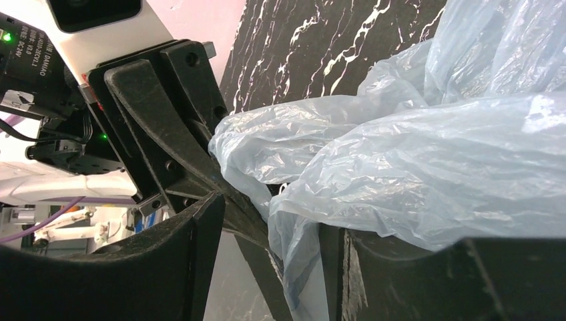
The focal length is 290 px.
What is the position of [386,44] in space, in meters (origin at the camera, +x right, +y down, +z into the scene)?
(0.101, -0.116, 0.280)

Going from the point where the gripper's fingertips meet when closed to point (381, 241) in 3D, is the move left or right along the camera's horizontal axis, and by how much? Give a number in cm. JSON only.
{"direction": "right", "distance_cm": 3.6}

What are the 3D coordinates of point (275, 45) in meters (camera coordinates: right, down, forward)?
(-0.013, -0.191, 0.469)

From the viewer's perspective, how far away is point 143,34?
0.163 m

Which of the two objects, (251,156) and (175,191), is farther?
(175,191)

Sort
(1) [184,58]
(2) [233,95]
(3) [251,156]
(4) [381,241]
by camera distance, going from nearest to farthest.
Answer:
(4) [381,241] < (3) [251,156] < (1) [184,58] < (2) [233,95]

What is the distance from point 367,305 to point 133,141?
151 millimetres

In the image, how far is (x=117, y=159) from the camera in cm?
26.2

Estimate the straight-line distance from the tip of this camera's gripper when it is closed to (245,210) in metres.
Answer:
0.014

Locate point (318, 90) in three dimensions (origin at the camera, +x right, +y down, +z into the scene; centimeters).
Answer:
(4.3, -9.1, 36.1)

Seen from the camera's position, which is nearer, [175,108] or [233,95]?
[175,108]

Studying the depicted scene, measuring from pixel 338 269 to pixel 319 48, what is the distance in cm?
33.0

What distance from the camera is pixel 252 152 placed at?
0.135 meters

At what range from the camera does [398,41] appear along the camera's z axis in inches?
10.62

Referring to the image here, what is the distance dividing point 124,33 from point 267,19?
393mm

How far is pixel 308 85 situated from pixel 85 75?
27.6cm

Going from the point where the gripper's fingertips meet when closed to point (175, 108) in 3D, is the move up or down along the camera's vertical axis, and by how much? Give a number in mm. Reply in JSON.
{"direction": "up", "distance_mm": 50}

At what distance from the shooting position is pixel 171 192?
7.02 inches

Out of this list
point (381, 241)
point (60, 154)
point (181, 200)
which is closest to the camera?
point (381, 241)

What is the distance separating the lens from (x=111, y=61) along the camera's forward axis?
0.498 ft

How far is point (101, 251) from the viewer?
74mm

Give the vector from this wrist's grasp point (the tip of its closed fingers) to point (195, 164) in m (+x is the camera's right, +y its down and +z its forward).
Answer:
(-0.039, -0.017, 0.005)

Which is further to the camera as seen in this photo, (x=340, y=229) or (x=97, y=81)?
(x=97, y=81)

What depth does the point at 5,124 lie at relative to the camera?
0.876ft

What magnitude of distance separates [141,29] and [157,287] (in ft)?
0.490

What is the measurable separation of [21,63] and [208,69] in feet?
0.388

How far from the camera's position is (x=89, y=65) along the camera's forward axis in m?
0.149
